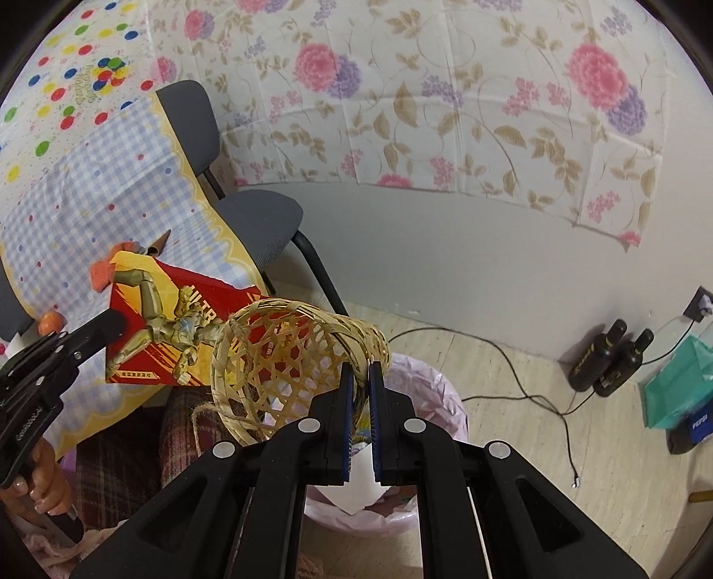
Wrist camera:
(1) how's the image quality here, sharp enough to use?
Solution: Mostly sharp, evenly lit
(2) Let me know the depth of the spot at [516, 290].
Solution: 53.8 centimeters.
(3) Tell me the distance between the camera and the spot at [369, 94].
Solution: 39.1 centimeters.
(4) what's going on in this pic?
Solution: A black gripper holds a woven basket above a lined trash bin, with a cloth-draped chair and a red and yellow picture box to the left and two dark bottles on the floor to the right.
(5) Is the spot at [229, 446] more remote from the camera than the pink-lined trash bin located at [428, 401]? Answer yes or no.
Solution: No.
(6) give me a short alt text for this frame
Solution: Gripper holding woven basket over lined bin
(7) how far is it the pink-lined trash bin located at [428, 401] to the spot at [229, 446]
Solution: 36.0 centimeters.
